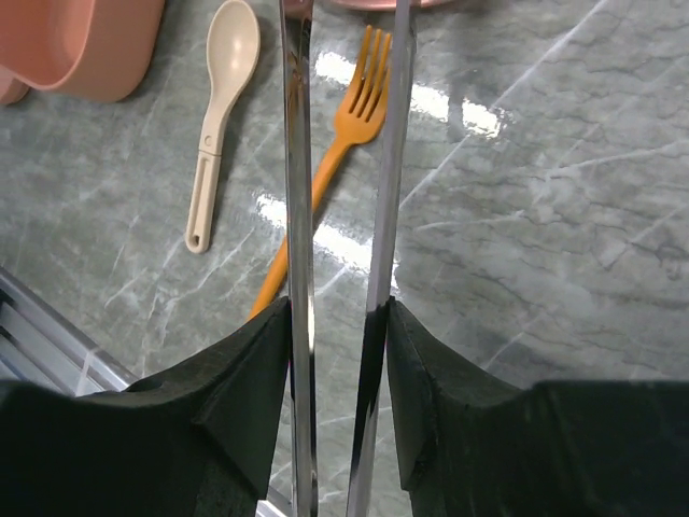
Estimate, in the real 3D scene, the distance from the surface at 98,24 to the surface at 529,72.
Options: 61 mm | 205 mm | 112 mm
205 mm
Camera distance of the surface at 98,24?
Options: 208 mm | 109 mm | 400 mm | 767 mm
208 mm
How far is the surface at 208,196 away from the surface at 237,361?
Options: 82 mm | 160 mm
160 mm
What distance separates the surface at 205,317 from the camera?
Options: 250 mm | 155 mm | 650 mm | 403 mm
250 mm
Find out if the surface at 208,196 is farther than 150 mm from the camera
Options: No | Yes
Yes
